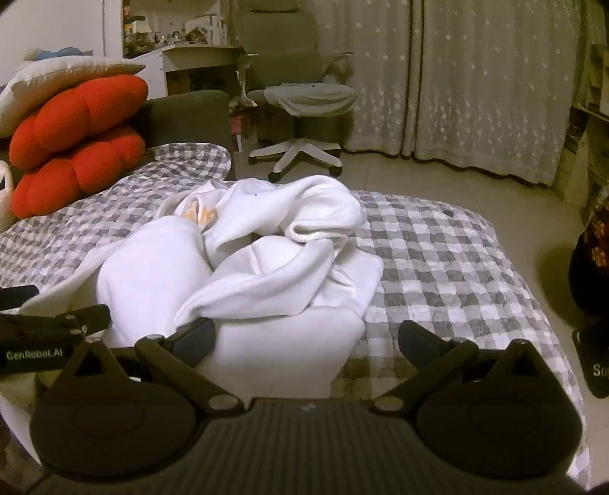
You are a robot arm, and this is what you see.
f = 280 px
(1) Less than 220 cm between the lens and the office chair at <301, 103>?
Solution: Yes.
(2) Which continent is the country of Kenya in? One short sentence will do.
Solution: Kenya is in Africa.
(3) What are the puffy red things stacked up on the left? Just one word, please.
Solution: Cushions
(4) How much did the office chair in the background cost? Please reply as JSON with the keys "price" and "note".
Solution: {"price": null, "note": "The photo can't show what the chair cost."}
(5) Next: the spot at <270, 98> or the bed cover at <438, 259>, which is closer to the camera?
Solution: Between the spot at <270, 98> and the bed cover at <438, 259>, the one closer to the camera is the bed cover at <438, 259>.
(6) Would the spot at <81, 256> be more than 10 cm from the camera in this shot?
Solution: Yes.
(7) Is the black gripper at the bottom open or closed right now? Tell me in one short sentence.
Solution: The gripper is open.
